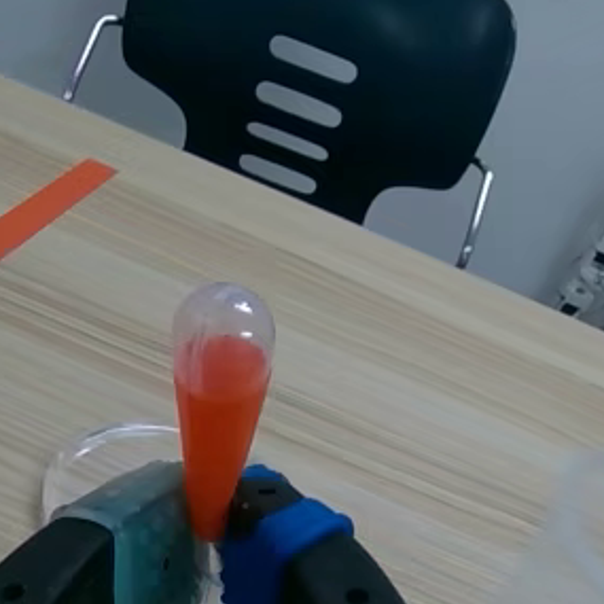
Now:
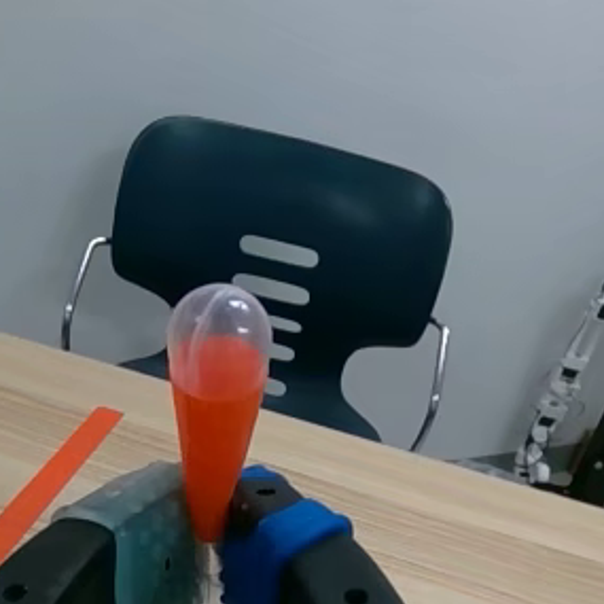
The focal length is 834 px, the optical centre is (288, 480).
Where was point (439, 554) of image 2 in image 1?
[483, 376]
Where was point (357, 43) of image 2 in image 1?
out of view
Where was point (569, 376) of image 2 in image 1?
[601, 262]
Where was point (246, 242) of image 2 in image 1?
[277, 44]
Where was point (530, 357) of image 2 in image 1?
[562, 238]
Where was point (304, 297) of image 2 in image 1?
[335, 119]
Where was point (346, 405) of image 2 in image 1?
hidden
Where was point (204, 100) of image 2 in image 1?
out of view
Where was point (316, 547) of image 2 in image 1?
on the gripper
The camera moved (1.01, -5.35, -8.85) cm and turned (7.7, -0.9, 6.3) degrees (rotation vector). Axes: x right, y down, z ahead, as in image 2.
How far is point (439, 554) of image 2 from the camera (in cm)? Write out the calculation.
In image 1: (483, 376)
Lens distortion: small
Without the rotation = (483, 376) rotated by (-7.7, 0.9, -6.3) degrees = (489, 467)
Shift in y = 467 − 554 = -87 px
Pixels from centre = 467 − 480 = -13 px
Depth = (focal length × move down − pixels from centre × move ahead) ÷ shift = (834 × (-5.35) − (-13) × (-8.85)) ÷ (-87) = (-4461.9 − 115.05) ÷ (-87) = -4576.95 ÷ (-87) = 52.6 cm
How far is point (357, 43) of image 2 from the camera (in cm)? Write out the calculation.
In image 1: out of view, so can't triangulate
Depth ≈ 138.9 cm
